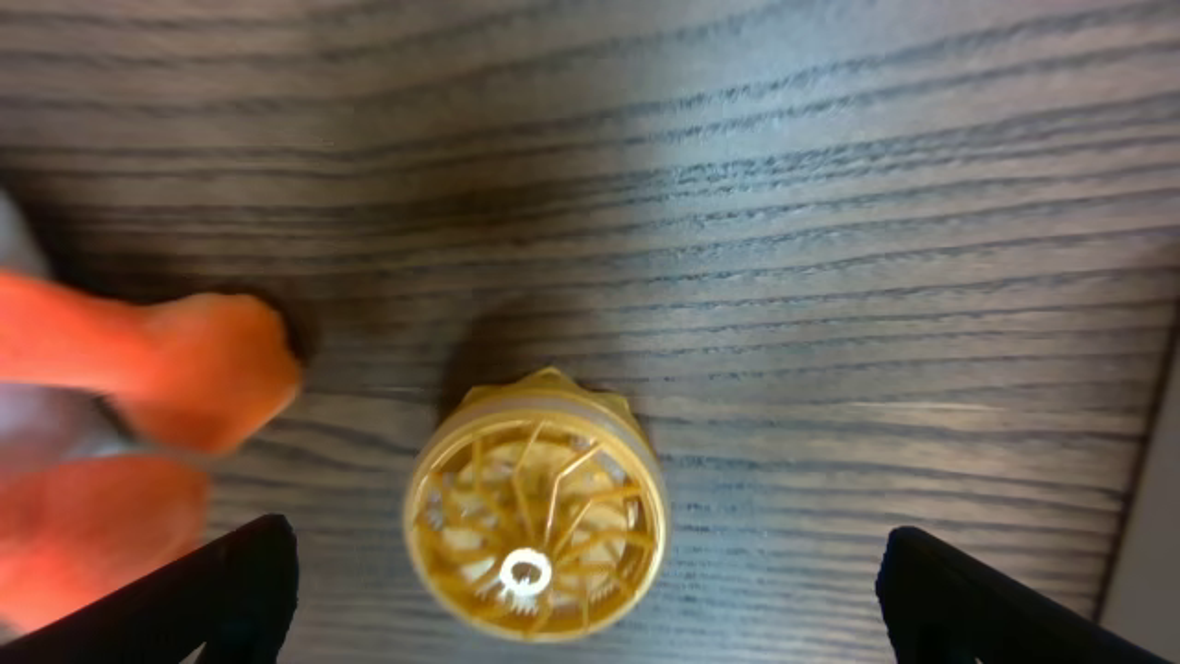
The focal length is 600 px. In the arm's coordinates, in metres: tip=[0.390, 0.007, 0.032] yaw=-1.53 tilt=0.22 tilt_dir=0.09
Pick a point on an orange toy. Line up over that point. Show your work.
Orange toy: pixel (187, 360)
Where the gripper would land: (588, 499)
Error right in the image ≈ -0.071 m
Error up in the image ≈ 0.025 m
Image right, in the arm's axes = (cos(yaw), sin(yaw)) = (cos(-1.53), sin(-1.53)) = (0.041, -0.999)
Image up, in the arm's axes = (-sin(yaw), cos(yaw)) = (0.999, 0.041)
Move = error right × image right + error up × image up = -0.071 × (0.041, -0.999) + 0.025 × (0.999, 0.041) = (0.022, 0.072) m
Goal = tip + move = (0.390, 0.007) + (0.022, 0.072) = (0.412, 0.079) m
Distance to move = √(0.022² + 0.072²) = 0.075 m
Lined up already (within 0.02 m)? 0.075 ≥ 0.02, so no
